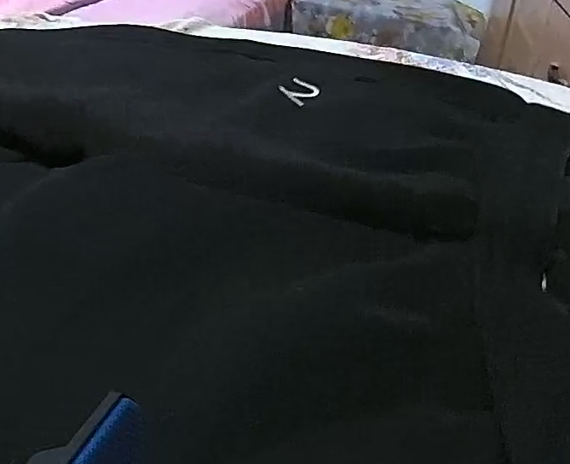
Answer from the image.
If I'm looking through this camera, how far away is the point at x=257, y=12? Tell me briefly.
Its depth is about 120.1 cm.
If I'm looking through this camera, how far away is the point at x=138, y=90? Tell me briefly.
Its depth is about 35.1 cm.
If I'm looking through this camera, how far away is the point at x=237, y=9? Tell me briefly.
Its depth is about 111.7 cm.
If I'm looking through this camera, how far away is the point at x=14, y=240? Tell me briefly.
Its depth is about 25.1 cm.
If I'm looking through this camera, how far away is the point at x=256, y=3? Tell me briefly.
Its depth is about 119.8 cm.
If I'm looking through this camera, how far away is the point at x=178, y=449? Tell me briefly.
Its depth is about 17.7 cm.
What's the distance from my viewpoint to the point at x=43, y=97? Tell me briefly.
30.9 cm or so.
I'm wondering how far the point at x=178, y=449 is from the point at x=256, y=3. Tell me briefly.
About 120.0 cm, straight-line.
